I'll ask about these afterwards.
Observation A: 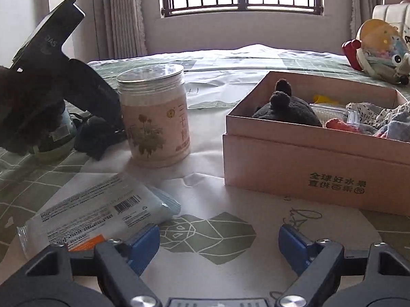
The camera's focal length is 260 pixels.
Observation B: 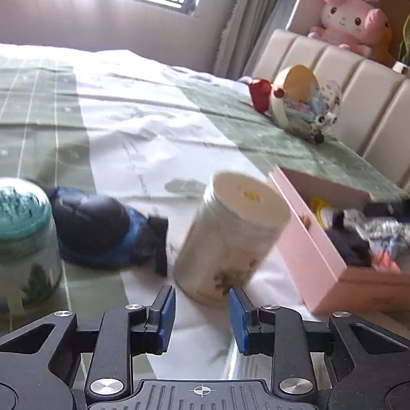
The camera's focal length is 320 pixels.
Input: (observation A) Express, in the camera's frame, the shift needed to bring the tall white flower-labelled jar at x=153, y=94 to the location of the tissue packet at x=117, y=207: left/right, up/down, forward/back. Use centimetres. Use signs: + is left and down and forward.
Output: (+1.7, +10.3, -4.5)
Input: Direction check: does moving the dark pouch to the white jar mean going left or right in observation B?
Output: right
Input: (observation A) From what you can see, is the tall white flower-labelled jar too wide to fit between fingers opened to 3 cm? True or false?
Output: true
